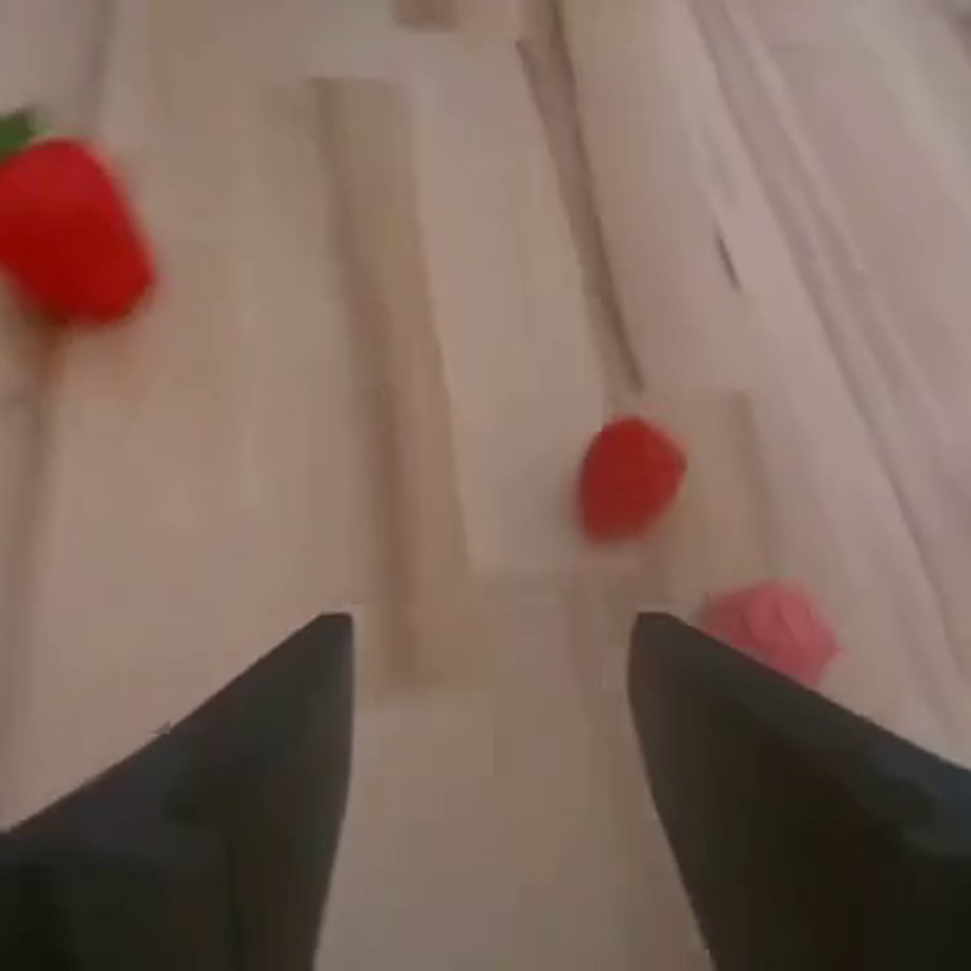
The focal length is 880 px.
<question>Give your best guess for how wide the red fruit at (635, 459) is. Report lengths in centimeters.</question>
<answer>2.1 centimeters</answer>
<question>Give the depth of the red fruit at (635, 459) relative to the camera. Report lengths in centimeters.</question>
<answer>19.2 centimeters</answer>
